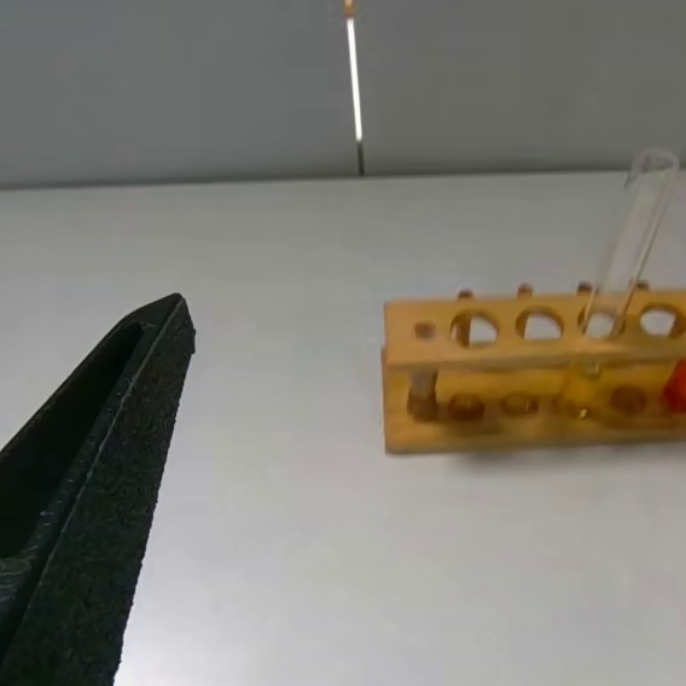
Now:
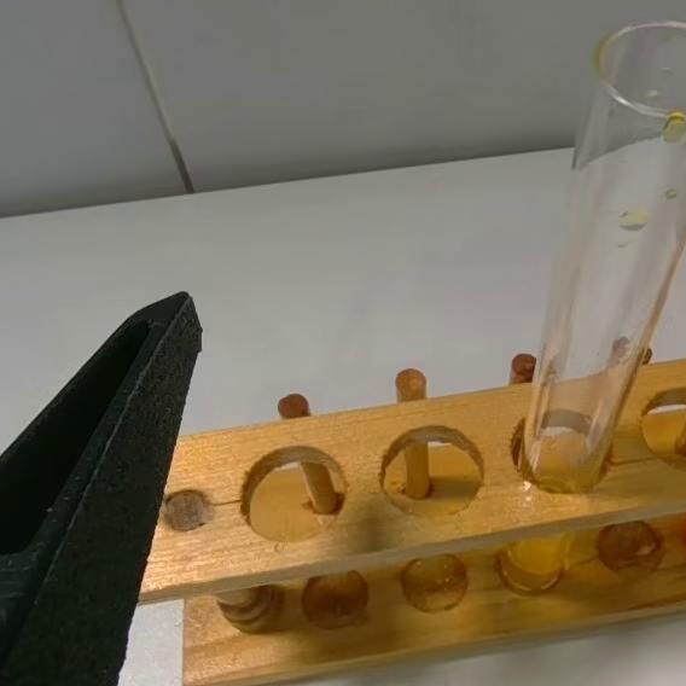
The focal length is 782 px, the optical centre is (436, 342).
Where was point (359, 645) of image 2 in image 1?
[478, 433]
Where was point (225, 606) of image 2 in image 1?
[409, 404]
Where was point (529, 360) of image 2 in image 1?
[587, 284]
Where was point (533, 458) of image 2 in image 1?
[587, 326]
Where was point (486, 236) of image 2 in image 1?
[557, 223]
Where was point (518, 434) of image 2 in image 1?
[581, 314]
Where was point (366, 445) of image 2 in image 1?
[506, 313]
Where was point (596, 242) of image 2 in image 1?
[627, 221]
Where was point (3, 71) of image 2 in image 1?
[271, 93]
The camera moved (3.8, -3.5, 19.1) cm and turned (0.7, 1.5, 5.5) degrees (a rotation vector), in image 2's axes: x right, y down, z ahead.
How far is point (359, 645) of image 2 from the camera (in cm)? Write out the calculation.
In image 1: (478, 433)
Lens distortion: small
Corrected for the turn = (478, 433) rotated by (-0.7, -1.5, -5.5) degrees = (467, 439)
Parallax in y = 439 − 645 = -206 px
Pixels from centre = 439 − 342 = 97 px
Depth = (focal length × move down − pixels from centre × move ahead) / parallax = (782 × (-3.5) − 97 × 19.1) / (-206) = (-2737 − 1852.7) / (-206) = -4589.7 / (-206) = 22.3 cm
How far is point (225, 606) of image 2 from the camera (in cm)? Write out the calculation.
In image 1: (409, 404)
Lens distortion: small
Corrected for the turn = (409, 404) rotated by (-0.7, -1.5, -5.5) degrees = (395, 417)
Parallax in y = 417 − 606 = -189 px
Pixels from centre = 417 − 342 = 75 px
Depth = (focal length × move down − pixels from centre × move ahead) / parallax = (782 × (-3.5) − 75 × 19.1) / (-189) = (-2737 − 1432.5) / (-189) = -4169.5 / (-189) = 22.1 cm
